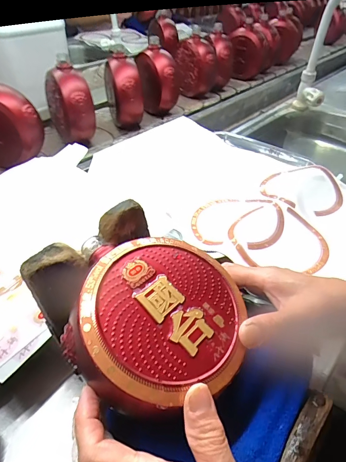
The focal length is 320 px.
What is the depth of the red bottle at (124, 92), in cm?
72.0
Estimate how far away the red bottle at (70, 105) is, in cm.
63.8
